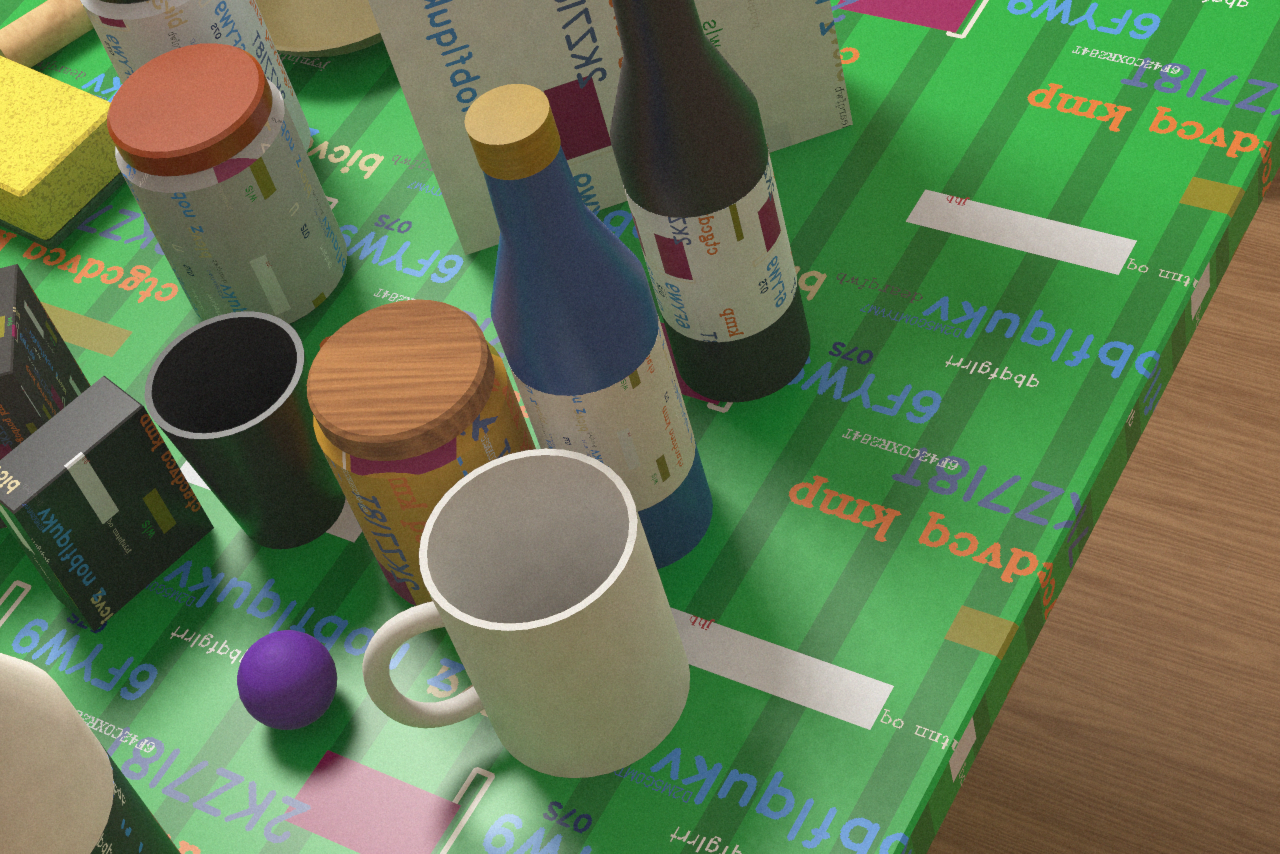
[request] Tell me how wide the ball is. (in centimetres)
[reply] approx. 3.9 cm
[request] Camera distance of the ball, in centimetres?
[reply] approx. 90.3 cm
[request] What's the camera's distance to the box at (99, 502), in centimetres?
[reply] approx. 95.1 cm
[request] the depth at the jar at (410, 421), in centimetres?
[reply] approx. 86.4 cm
